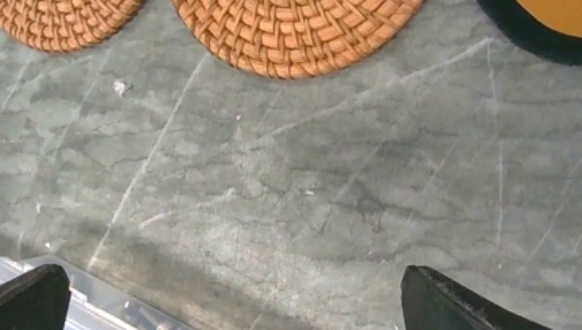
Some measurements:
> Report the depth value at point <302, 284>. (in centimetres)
22
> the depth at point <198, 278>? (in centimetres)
23
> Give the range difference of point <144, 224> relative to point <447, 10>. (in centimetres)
4
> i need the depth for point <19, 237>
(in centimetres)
26
